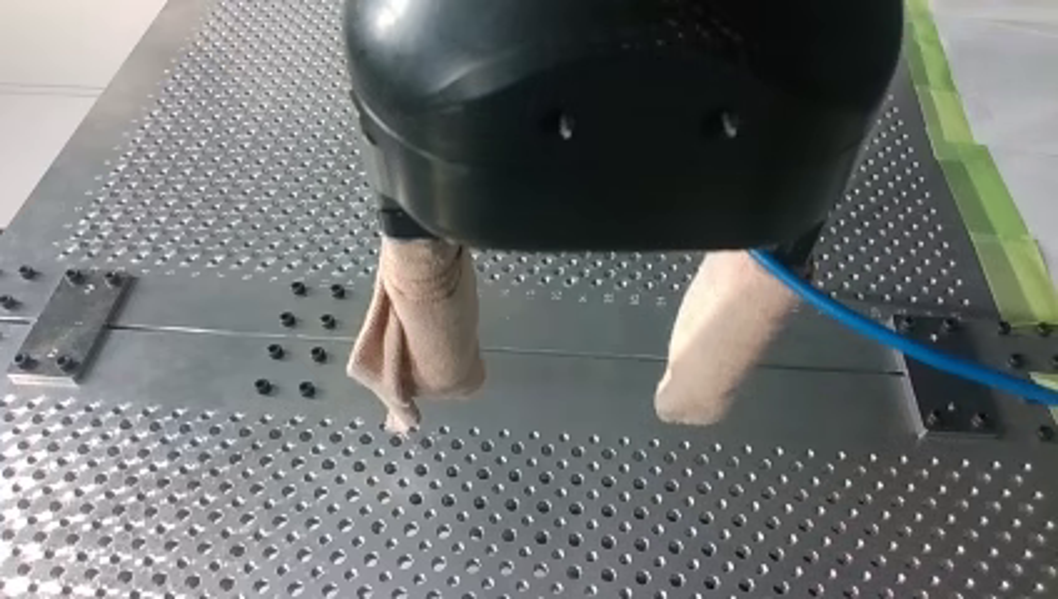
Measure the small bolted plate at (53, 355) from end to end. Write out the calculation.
Physical span ≈ 9.7 cm
Edges: (38, 382), (104, 273)
Apparent span = √((104 - 38)² + (382 - 273)²) = 127 px
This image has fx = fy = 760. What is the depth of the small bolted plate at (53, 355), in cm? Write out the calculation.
Depth = focal length × physical span / apparent span = 760 × 9.7 / 127 = 58.0 cm
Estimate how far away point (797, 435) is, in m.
0.51
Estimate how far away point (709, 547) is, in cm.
45.6
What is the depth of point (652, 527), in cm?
46.4
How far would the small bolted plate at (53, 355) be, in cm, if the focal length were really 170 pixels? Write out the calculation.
Depth = focal length × physical span / apparent span = 170 × 9.7 / 127 = 13.0 cm
